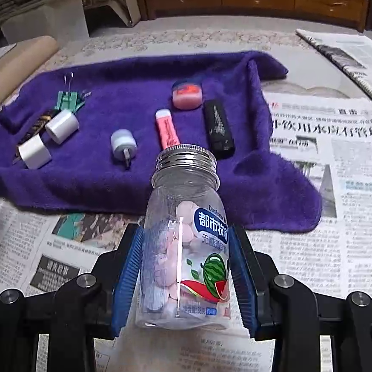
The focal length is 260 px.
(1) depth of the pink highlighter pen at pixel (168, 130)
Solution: 250mm, roughly.
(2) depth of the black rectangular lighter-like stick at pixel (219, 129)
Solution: 245mm, roughly.
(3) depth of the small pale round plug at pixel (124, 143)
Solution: 232mm, roughly.
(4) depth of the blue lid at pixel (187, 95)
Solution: 276mm, roughly.
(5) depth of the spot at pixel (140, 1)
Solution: 1697mm, roughly.
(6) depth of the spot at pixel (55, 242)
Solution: 204mm, roughly.
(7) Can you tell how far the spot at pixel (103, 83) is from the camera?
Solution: That's 345mm.
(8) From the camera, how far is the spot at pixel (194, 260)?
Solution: Estimated at 91mm.
